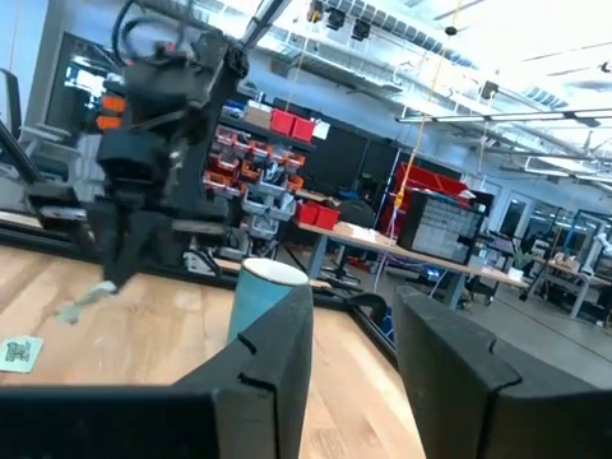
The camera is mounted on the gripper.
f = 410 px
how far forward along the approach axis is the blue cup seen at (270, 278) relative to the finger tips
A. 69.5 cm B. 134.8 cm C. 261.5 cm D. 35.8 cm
D.
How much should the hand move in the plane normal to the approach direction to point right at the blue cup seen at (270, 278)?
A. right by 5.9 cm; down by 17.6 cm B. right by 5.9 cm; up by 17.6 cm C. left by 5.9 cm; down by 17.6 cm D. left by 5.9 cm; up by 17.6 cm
C.
